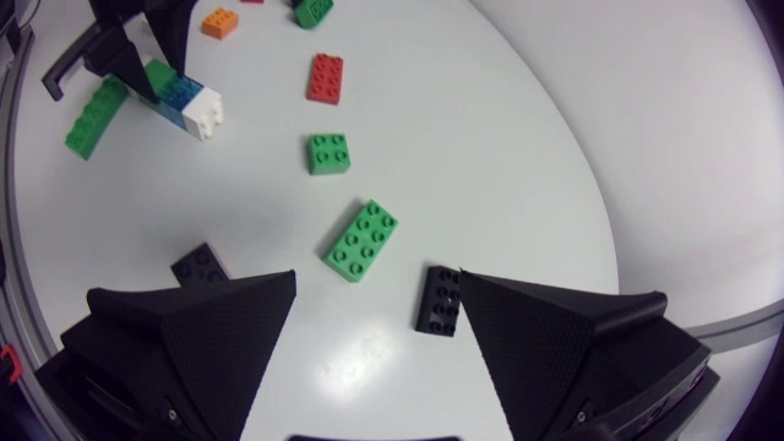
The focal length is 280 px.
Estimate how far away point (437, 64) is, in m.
0.358
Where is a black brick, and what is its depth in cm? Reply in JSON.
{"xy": [437, 300], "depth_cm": 23.2}
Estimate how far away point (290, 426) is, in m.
0.165
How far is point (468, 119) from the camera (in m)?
0.346
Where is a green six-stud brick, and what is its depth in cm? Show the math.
Location: (361, 239)
Endpoints: (345, 229), (376, 253)
Size in pixels = sqrt((376 - 345)^2 + (253 - 229)^2) = 39 px
True size ≈ 3.1 cm
Distance = focal length * true size / size in pixels = 280 * 3.1 / 39 = 22.3 cm
